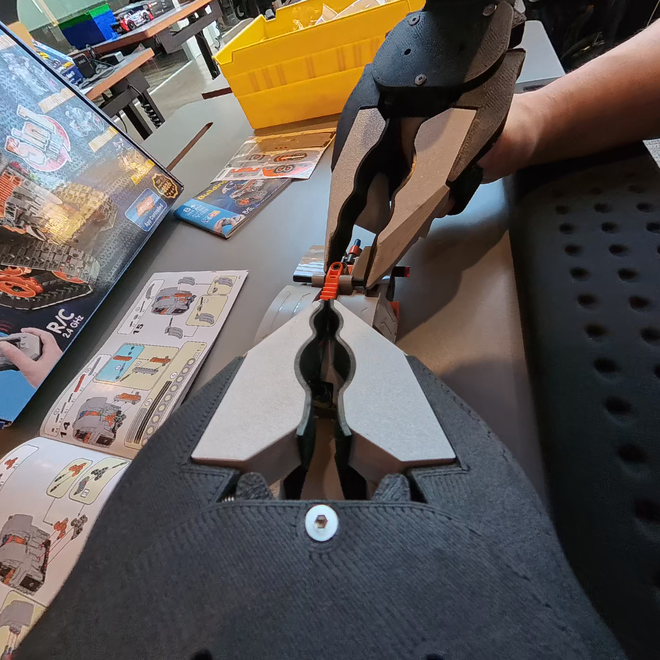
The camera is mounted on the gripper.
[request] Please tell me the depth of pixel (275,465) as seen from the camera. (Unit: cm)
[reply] 6.8 cm
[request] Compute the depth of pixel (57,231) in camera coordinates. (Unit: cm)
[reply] 26.0 cm
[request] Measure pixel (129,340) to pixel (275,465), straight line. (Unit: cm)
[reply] 26.8 cm
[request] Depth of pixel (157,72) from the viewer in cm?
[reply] 439.2 cm
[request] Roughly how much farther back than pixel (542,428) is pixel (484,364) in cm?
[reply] 3.1 cm
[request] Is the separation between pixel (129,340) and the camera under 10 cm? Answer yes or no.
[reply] no
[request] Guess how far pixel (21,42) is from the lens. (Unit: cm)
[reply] 26.7 cm
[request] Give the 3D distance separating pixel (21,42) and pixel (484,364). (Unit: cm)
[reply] 50.4 cm
